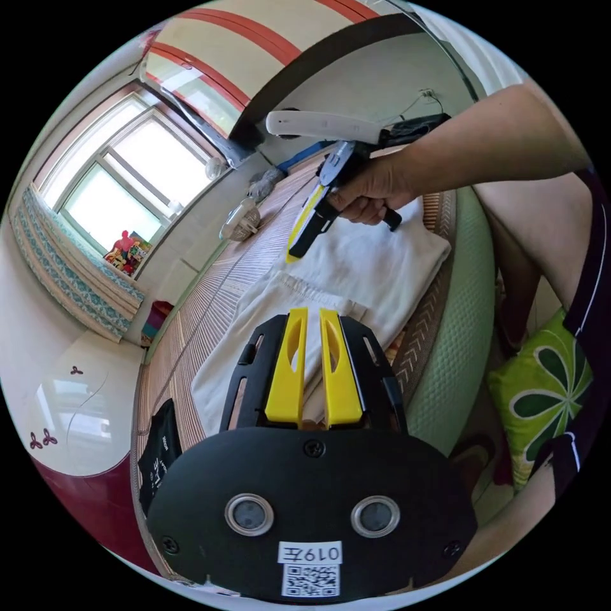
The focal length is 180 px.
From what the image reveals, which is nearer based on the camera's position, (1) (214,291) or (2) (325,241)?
(2) (325,241)

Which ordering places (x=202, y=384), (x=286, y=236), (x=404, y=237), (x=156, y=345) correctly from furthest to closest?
(x=156, y=345) > (x=286, y=236) > (x=202, y=384) > (x=404, y=237)

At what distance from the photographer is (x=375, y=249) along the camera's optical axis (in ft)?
1.179

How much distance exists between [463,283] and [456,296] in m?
0.033

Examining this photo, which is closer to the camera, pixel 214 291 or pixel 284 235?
pixel 284 235

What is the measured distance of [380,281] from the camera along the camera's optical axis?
0.316 m

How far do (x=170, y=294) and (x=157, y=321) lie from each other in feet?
1.263

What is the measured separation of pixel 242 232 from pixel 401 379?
141.3 centimetres

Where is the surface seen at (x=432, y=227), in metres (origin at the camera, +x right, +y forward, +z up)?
(0.279, 0.322, 0.184)

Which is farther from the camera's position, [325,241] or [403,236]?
[325,241]

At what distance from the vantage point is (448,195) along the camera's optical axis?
325mm

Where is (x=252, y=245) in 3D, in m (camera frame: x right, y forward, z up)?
(-0.340, 0.995, 0.375)

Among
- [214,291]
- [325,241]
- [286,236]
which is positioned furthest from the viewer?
[214,291]

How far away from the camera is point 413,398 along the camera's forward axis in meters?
0.214

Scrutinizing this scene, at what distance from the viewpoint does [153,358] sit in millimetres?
1366

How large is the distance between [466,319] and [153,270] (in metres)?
2.683

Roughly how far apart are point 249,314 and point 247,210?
1.076 m

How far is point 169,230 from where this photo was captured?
1698mm

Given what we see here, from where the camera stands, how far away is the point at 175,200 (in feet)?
5.717

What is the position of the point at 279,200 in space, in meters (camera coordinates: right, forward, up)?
(-0.252, 1.345, 0.917)

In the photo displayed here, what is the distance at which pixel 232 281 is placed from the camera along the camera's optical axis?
2.755 ft

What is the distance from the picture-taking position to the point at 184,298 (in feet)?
5.615

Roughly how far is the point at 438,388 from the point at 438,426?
0.192 feet
